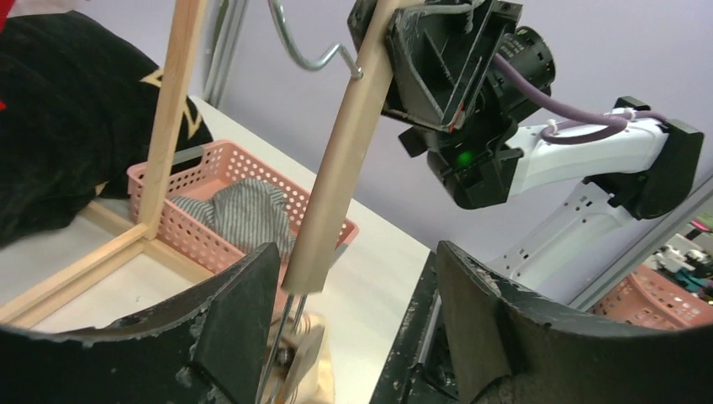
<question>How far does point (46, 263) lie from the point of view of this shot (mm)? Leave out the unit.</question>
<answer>419</answer>
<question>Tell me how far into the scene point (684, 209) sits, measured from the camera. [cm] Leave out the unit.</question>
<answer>68.3</answer>
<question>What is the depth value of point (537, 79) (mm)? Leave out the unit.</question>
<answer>293</answer>
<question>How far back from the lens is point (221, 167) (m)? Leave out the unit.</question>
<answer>0.669</answer>
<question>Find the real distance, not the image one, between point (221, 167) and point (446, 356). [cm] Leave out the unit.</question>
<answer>50.6</answer>
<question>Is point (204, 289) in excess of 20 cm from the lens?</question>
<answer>no</answer>
